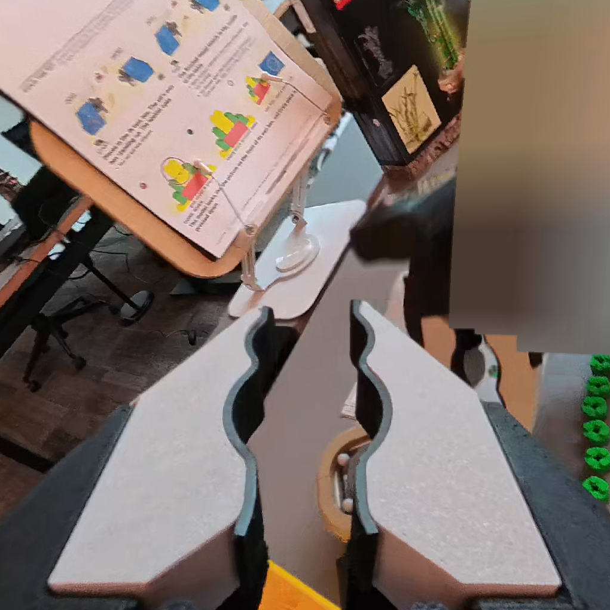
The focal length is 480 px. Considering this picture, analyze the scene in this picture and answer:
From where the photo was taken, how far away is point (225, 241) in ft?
1.746

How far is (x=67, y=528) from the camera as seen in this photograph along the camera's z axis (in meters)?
0.069

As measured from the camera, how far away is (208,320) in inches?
88.29

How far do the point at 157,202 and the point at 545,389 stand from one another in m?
0.410

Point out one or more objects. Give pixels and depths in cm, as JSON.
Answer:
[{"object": "black lego box", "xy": [399, 51], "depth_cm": 62.5}, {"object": "wooden stand", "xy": [139, 229], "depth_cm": 50.4}]

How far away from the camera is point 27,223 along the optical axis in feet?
4.988

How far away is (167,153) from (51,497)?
1.657ft

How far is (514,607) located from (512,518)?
0.53 inches

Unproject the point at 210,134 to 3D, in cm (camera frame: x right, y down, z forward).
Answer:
(-10.2, -18.4, 56.1)

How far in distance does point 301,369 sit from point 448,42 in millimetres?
465

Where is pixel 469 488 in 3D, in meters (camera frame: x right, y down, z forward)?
(0.027, 0.030, 0.073)

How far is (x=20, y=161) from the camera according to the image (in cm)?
427.3

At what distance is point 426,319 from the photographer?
32.9 centimetres

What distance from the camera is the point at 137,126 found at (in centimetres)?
52.1

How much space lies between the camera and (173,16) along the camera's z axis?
565mm
